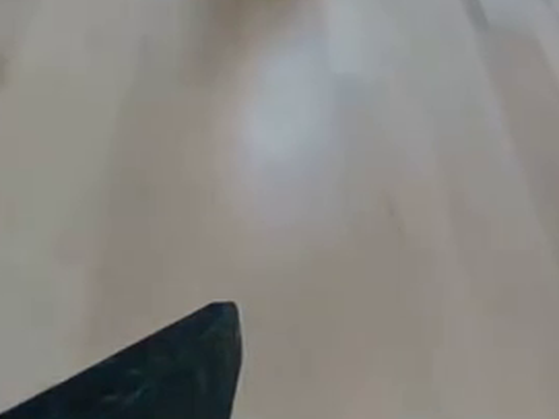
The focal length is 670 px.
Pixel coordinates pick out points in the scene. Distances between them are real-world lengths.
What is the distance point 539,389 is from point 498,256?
0.206 ft

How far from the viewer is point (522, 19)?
1.399 ft

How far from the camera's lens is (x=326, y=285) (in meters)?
0.248

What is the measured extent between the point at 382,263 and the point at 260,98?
4.08 inches

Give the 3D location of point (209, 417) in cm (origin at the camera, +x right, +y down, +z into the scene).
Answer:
(-0.9, 3.0, 9.7)

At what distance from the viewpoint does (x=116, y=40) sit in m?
0.324

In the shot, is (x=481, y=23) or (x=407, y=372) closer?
(x=407, y=372)

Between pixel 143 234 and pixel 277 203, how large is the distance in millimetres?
54

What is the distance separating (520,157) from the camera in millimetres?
324

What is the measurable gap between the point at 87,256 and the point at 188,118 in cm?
8.3

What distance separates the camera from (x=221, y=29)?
347 millimetres

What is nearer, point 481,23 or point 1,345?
point 1,345

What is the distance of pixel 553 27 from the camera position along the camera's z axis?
0.429 m

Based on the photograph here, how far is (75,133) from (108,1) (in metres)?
0.097

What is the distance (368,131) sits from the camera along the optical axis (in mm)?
315

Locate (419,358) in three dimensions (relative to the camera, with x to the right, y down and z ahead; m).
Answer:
(0.051, 0.053, 0.233)

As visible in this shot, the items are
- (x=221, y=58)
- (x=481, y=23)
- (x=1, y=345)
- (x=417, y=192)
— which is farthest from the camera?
(x=481, y=23)

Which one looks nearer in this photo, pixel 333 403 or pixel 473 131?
pixel 333 403

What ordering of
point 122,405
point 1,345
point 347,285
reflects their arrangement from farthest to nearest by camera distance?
point 347,285
point 1,345
point 122,405

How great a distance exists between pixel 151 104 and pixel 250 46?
0.069 metres

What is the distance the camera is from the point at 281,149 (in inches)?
11.57

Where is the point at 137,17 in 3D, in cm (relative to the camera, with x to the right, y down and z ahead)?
(-6.6, -9.2, 34.0)

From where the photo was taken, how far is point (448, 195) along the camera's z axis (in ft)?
0.967
